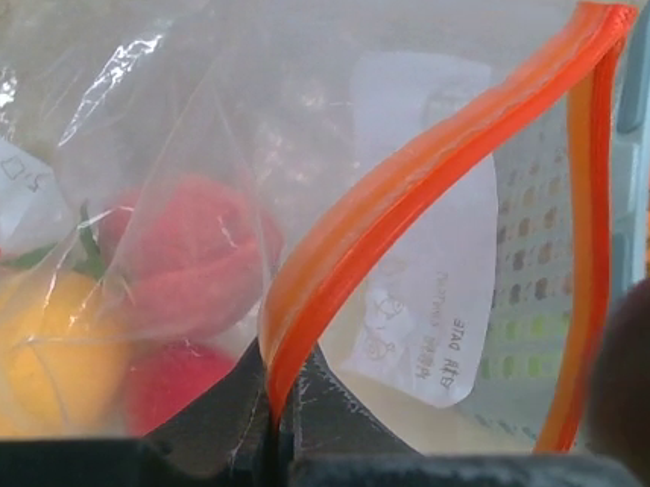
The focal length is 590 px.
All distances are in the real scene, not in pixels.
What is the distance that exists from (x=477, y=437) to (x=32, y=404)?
11.11 inches

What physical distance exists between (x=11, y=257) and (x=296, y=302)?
26.2 cm

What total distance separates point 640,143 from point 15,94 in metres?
0.335

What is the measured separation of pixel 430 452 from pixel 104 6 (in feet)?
1.299

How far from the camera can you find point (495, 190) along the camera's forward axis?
1.270 feet

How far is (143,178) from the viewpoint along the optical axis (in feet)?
1.124

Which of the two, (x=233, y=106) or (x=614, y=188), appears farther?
(x=233, y=106)

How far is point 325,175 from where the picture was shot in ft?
1.289

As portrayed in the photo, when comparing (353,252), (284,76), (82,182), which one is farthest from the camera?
(284,76)

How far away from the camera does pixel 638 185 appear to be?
0.909 ft

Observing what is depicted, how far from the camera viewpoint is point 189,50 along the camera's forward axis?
379 mm

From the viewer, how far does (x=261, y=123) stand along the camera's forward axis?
38.5 cm

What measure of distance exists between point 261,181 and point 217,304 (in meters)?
0.144

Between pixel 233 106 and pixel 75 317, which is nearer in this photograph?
pixel 75 317

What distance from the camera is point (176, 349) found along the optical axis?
25.4 centimetres

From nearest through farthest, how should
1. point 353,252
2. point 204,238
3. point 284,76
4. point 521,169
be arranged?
1. point 353,252
2. point 204,238
3. point 521,169
4. point 284,76

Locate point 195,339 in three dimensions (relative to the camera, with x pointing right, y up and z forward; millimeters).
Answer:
(-56, -41, 253)

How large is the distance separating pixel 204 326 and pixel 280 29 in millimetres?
247

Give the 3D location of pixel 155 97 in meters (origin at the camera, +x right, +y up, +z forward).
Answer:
(-0.105, 0.090, 0.363)

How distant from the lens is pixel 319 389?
0.323 ft

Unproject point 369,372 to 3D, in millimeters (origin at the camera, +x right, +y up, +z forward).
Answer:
(29, -83, 384)

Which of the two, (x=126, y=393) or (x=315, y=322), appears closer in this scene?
(x=315, y=322)

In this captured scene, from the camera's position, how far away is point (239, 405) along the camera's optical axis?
0.297ft
